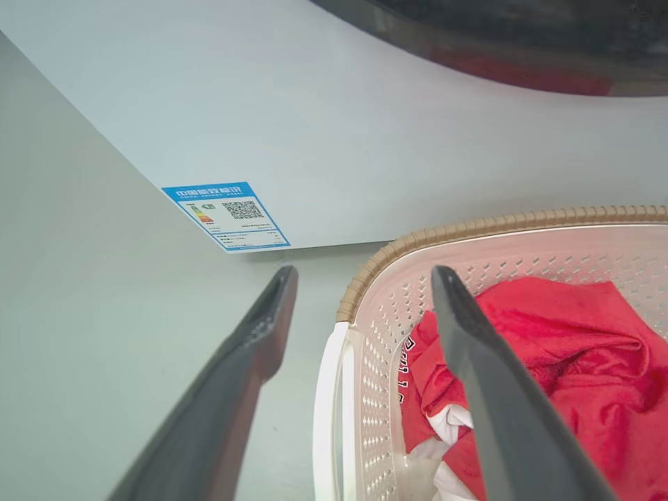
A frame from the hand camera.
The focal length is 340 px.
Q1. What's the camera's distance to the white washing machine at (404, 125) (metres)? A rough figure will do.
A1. Estimated at 0.21 metres.

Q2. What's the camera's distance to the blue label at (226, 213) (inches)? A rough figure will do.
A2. Somewhere near 12 inches.

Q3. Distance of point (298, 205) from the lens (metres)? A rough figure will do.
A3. It's roughly 0.29 metres from the lens.

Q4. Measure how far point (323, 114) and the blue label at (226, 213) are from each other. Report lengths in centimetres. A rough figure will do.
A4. It comes to 14 centimetres.

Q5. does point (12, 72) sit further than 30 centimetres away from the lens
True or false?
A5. True

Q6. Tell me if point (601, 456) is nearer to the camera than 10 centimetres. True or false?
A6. False

